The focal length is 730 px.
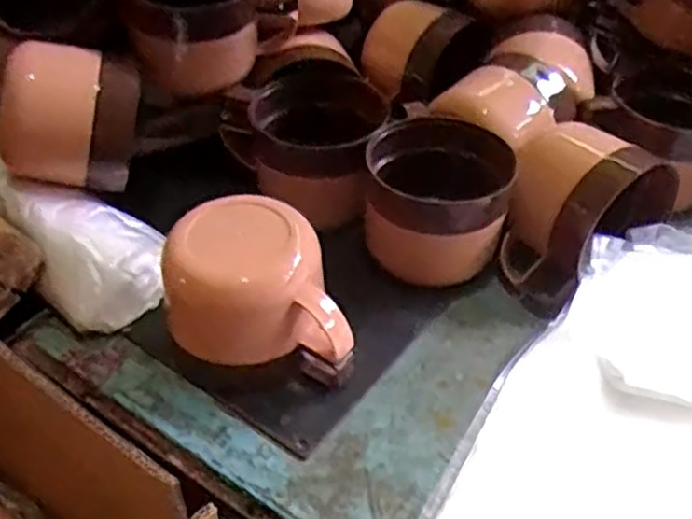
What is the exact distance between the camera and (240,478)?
44.8cm

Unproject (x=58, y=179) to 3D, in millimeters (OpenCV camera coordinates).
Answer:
(-217, -60, 553)

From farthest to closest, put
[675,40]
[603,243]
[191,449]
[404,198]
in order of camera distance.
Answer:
[675,40]
[603,243]
[404,198]
[191,449]

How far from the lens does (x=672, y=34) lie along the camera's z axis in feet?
2.116

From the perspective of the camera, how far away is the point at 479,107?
0.567 m

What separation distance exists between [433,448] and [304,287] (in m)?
0.131

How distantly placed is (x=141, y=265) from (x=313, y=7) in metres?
0.245

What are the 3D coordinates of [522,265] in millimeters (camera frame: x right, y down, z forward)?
(131, 5, 544)

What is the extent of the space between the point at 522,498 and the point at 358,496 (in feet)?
0.331

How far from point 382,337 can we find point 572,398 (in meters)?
0.135

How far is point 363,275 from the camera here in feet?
1.784

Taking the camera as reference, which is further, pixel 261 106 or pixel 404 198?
pixel 261 106

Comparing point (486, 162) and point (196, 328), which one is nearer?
point (196, 328)

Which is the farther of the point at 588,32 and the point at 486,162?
the point at 588,32

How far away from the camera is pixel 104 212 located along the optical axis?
1.792 ft

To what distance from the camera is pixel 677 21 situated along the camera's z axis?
637 mm

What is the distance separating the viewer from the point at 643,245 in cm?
55.5

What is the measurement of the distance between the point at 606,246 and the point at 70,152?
40.8 centimetres

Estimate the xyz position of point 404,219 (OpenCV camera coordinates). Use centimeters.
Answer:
(4.1, -2.8, 52.0)

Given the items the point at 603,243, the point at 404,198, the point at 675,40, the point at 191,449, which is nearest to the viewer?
the point at 191,449

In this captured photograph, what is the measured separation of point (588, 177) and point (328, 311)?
0.660 feet

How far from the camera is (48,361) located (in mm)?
519

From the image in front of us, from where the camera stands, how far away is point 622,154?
0.510 m
